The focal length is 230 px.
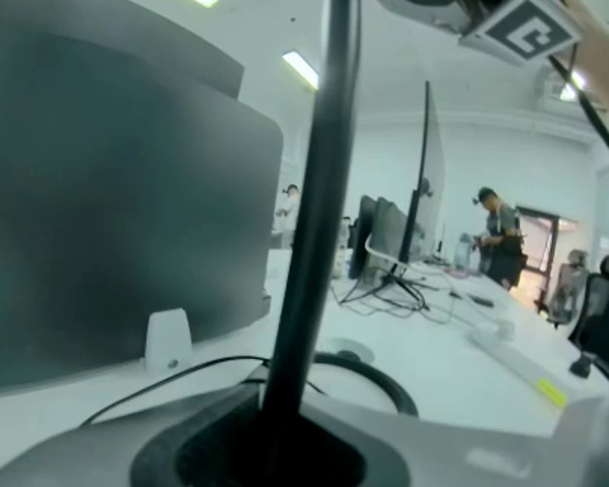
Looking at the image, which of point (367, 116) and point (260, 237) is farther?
point (367, 116)

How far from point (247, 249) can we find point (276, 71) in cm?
418.7

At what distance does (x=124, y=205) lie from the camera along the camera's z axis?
0.133m

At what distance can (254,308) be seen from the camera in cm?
26.8

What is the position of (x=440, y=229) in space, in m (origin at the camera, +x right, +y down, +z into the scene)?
(2.076, -0.249, 3.376)

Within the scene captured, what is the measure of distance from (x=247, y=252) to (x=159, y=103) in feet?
0.539

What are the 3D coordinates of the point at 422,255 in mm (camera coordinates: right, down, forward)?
(349, 28, 659)

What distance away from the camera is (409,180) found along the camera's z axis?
362.3 cm

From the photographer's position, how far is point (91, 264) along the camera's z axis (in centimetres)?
11.6

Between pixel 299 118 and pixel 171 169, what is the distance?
187.60 inches

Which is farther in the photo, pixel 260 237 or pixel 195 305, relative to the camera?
pixel 260 237

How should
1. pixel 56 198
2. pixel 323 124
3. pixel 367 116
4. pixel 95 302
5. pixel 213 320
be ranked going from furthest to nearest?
pixel 367 116, pixel 213 320, pixel 95 302, pixel 56 198, pixel 323 124

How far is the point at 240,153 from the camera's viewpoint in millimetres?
214

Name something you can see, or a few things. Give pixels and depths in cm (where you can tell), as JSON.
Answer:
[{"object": "pole", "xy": [320, 202], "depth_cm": 6.9}, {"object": "dark monitor", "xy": [0, 202]}]

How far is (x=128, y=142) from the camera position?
12.9 cm

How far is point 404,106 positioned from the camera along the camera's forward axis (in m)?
3.631

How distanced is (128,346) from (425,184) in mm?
563

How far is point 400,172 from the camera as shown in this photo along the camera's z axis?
12.108 feet
